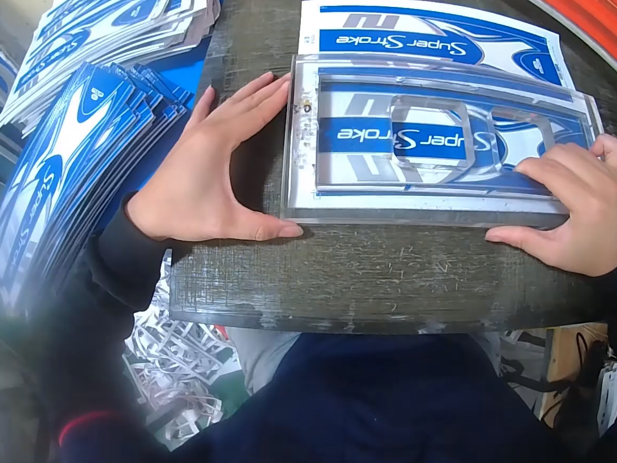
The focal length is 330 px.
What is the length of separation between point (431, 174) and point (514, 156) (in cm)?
9.4

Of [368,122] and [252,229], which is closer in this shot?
[252,229]

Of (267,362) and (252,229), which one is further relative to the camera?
(267,362)

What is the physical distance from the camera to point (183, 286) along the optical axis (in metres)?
0.254

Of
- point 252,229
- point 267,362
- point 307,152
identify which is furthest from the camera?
point 267,362

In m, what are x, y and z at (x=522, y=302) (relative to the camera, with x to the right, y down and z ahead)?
(0.182, 0.058, 0.229)

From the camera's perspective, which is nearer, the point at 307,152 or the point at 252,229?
the point at 252,229

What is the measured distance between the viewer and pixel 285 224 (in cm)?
23.6

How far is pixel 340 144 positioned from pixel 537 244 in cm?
17.6

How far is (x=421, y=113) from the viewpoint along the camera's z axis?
0.263 meters

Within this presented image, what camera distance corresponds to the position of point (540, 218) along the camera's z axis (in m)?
0.219

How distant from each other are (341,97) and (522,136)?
0.174m

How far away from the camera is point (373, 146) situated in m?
0.254

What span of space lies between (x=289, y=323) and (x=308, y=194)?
0.100 metres

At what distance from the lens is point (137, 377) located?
4.328 ft

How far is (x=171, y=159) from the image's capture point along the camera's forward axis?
226 mm

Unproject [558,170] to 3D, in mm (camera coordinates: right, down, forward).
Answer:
(179, -47, 181)

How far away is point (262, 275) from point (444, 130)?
0.197m

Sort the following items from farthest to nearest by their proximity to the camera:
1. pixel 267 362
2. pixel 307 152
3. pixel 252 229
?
pixel 267 362
pixel 307 152
pixel 252 229

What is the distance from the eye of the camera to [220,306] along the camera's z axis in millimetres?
249

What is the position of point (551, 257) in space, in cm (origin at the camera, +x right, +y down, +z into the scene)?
(19.0, 1.7, 20.3)

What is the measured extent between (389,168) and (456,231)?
7.4cm

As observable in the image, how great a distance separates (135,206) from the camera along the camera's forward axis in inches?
8.75
